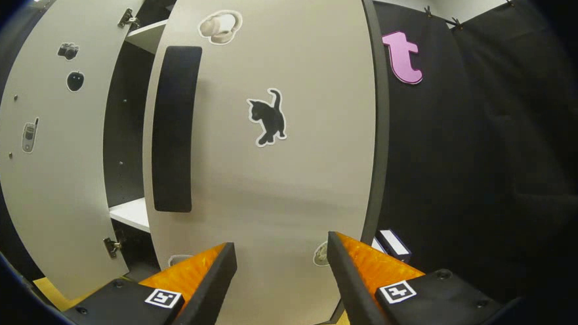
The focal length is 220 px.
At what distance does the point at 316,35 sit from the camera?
0.23 m

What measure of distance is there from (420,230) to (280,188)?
829 millimetres

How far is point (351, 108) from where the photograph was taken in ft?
0.83

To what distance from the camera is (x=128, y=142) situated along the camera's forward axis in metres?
0.40

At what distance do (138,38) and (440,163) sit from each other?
3.679 ft

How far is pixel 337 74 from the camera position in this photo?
0.801 feet

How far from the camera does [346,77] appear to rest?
0.25 metres

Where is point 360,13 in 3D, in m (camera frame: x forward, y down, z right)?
(0.234, -0.260, 0.119)

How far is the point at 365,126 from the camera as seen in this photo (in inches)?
10.11

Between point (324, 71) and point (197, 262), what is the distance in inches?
10.37

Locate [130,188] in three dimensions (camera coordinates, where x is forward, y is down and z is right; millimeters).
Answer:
(413, 80, -393)

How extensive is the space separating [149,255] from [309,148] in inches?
23.01

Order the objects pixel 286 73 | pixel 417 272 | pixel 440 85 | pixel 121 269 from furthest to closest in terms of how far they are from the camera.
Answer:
pixel 440 85
pixel 121 269
pixel 286 73
pixel 417 272

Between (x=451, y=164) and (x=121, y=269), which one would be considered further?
(x=451, y=164)

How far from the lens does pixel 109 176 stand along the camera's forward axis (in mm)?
336

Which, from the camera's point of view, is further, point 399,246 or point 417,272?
point 399,246

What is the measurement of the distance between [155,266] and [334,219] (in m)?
0.51

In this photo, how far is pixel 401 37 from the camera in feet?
2.25

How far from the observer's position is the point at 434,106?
2.301 feet

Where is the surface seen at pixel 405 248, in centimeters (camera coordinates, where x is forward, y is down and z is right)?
(42.0, 24.3, 29.1)

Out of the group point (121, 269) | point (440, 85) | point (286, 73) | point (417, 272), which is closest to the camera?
point (417, 272)

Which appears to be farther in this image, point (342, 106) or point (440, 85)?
point (440, 85)

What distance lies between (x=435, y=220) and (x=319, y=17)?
3.113 feet
